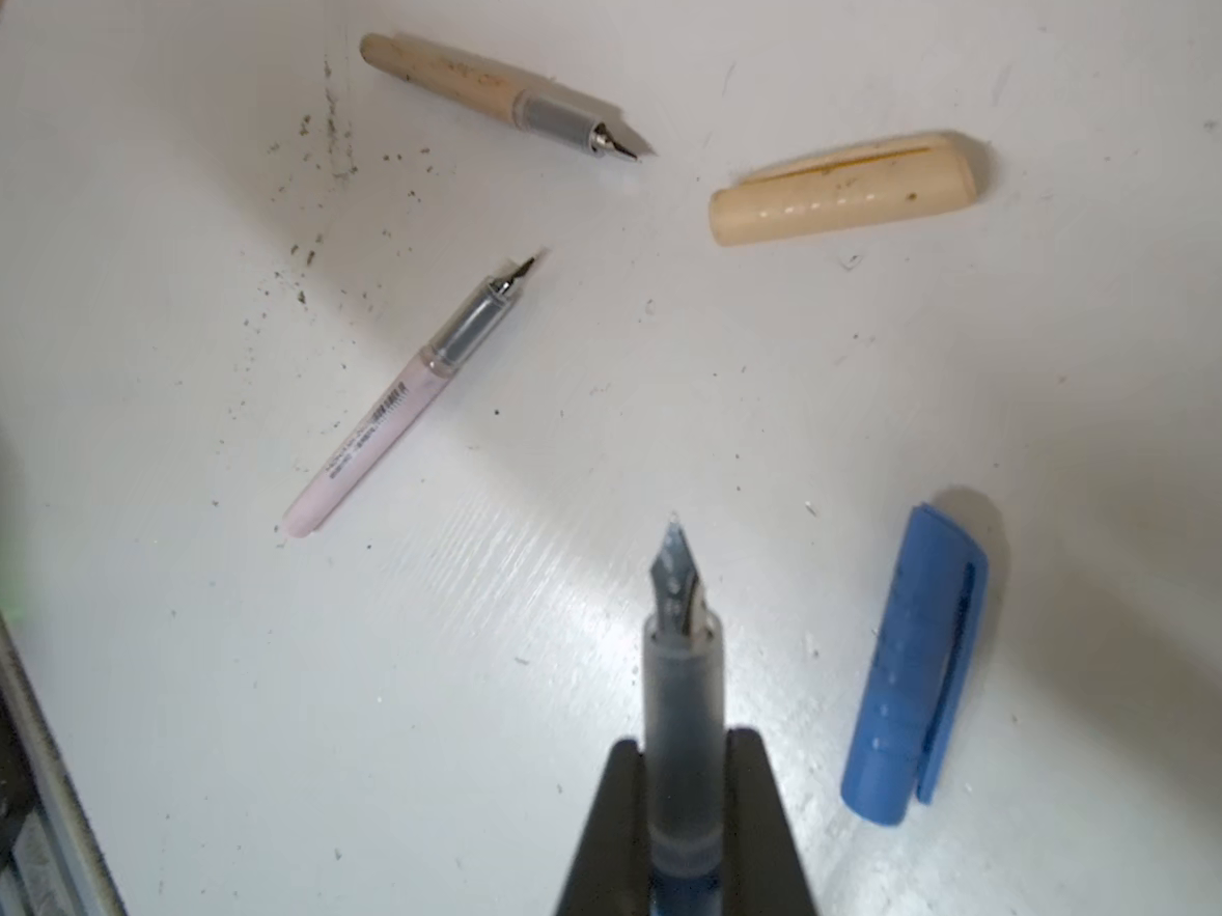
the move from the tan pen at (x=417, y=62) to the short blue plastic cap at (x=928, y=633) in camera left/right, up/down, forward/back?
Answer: Right 13.2 centimetres, down 14.1 centimetres, back 8.6 centimetres.
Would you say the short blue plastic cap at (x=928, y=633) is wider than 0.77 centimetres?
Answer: Yep.
